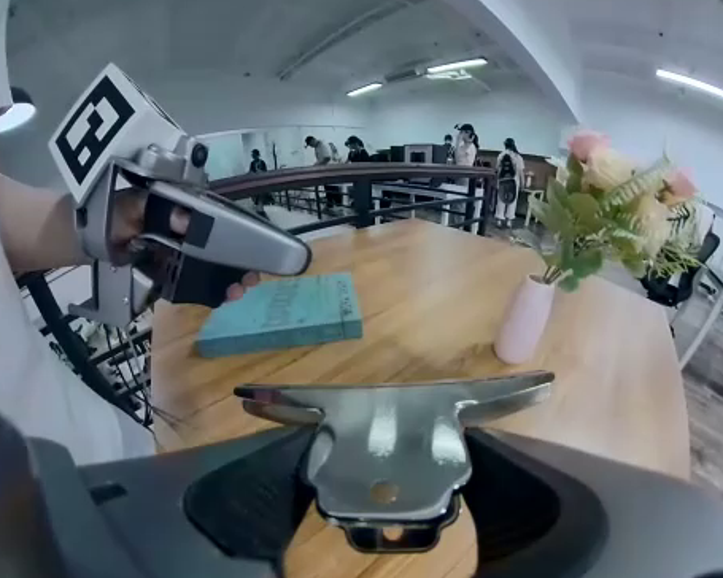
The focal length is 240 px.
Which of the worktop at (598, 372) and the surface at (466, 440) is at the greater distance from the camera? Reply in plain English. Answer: Of the worktop at (598, 372) and the surface at (466, 440), the more remote from the camera is the worktop at (598, 372).
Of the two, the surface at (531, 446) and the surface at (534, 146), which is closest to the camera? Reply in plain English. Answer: Comparing how far the surface at (531, 446) and the surface at (534, 146) are from the camera, the nearer is the surface at (531, 446).
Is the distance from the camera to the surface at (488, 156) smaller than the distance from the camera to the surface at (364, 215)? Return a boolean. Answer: false
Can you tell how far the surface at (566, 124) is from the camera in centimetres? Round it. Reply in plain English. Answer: The range from the camera to the surface at (566, 124) is 315 centimetres.
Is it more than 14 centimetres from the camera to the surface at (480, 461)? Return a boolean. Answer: false
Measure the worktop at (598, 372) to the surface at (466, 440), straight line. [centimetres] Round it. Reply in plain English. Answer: distance from the worktop at (598, 372) to the surface at (466, 440) is roughly 37 centimetres
